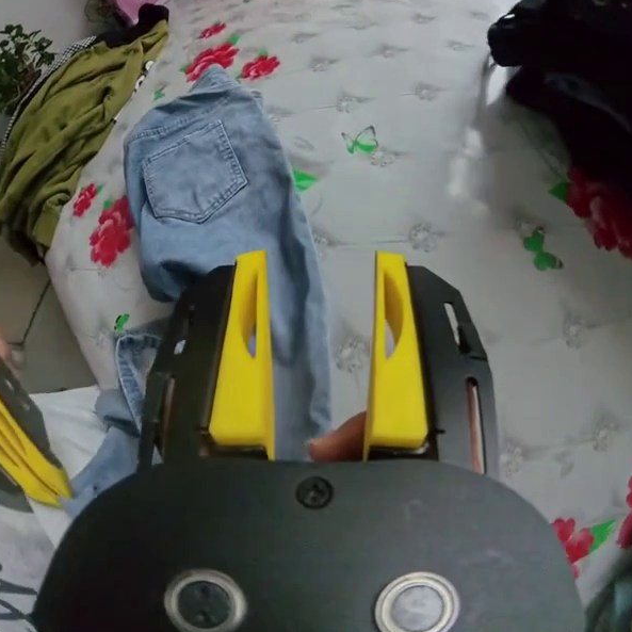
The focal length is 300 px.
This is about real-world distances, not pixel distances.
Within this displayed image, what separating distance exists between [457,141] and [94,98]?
0.83m

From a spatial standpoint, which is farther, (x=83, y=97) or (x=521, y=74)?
(x=83, y=97)

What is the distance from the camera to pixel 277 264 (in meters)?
0.30

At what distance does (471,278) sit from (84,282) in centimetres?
58.0

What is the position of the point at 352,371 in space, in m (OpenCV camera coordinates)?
(0.036, 0.055, 0.295)

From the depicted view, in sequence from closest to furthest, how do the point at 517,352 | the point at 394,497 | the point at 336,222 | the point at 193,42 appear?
1. the point at 394,497
2. the point at 517,352
3. the point at 336,222
4. the point at 193,42

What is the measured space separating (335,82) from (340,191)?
0.21 metres

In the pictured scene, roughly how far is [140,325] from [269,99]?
1.328ft

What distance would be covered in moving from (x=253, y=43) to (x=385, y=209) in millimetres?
518

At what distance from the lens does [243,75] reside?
0.43m

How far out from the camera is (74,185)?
1.655ft

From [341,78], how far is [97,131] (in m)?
0.57

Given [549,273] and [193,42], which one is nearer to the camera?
[549,273]

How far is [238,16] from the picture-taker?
0.51 meters

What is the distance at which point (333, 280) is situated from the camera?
31.6cm

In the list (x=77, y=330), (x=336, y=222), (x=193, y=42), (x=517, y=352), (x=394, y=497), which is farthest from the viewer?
(x=193, y=42)

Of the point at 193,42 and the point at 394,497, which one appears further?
the point at 193,42

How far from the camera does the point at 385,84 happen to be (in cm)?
35.1

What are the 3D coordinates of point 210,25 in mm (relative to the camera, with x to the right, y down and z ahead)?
(-286, -779, 532)

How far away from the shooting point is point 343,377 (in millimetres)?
295

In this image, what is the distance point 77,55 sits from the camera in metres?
0.46

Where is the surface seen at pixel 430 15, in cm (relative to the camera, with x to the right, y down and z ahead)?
(23.3, -55.6, 36.0)

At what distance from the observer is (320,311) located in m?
0.28
